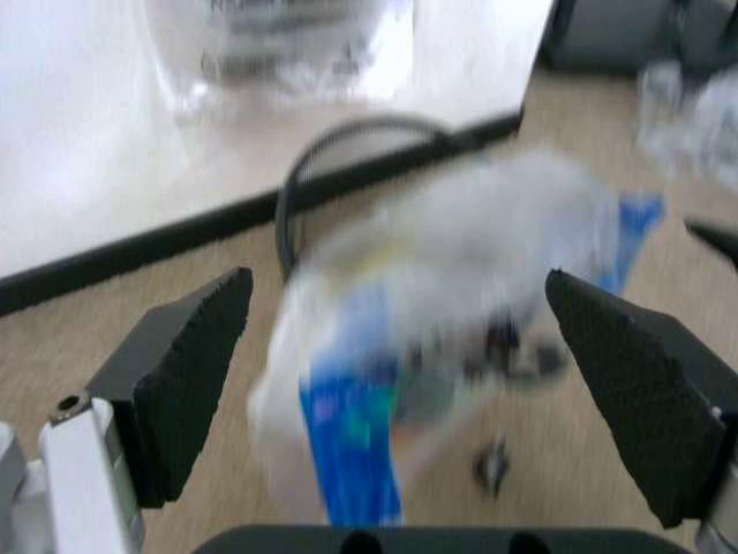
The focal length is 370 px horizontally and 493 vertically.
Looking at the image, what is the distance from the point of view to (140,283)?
592 mm

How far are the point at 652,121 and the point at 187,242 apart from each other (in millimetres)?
1059

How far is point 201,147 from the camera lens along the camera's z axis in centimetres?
54.1

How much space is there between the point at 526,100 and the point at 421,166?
15.58 inches

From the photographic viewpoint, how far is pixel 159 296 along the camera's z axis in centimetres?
58.4

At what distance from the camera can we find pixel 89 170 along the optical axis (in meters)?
0.491

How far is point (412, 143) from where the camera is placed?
28.85 inches

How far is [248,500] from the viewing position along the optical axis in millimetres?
454

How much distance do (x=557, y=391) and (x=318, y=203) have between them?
1.512ft

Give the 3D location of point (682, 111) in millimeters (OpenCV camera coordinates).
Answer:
(737, -295, 874)

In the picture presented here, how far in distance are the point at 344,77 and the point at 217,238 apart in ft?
0.967

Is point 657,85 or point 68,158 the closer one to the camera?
point 68,158

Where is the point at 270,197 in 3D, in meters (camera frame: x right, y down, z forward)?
(-0.165, -0.106, 0.647)

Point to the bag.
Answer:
(461,266)

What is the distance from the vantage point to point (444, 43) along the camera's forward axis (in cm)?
63.9

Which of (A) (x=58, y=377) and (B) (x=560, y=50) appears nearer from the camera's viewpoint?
(A) (x=58, y=377)

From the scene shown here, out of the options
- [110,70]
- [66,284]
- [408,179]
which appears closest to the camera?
[110,70]

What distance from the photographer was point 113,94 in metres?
0.456
